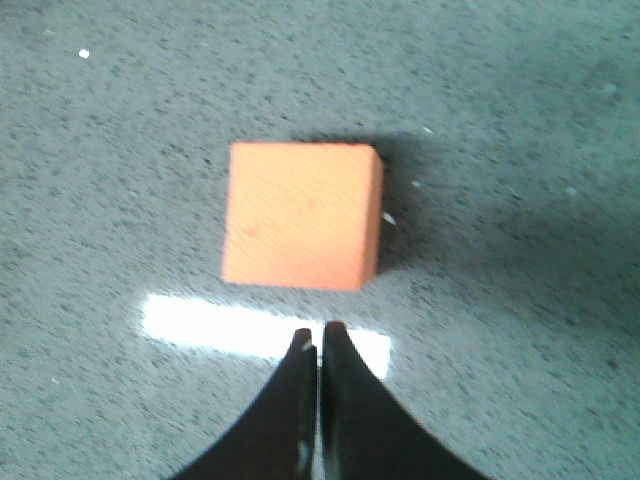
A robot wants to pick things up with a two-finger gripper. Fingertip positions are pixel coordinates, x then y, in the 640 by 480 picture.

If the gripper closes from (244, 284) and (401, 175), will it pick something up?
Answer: Yes

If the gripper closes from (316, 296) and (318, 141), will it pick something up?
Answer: Yes

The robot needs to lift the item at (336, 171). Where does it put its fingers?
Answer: [[309, 304], [317, 132]]

